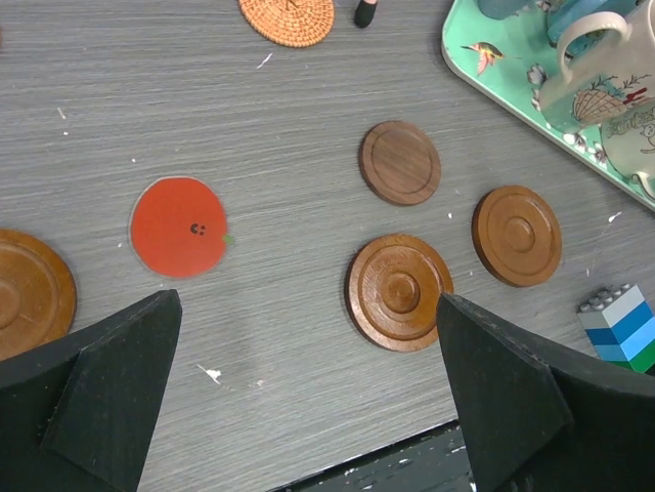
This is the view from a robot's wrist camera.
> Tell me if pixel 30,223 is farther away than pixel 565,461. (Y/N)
Y.
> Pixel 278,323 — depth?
37.8 centimeters.
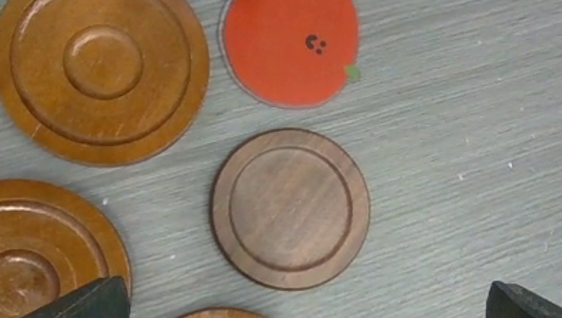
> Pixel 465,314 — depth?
35.6 centimeters.
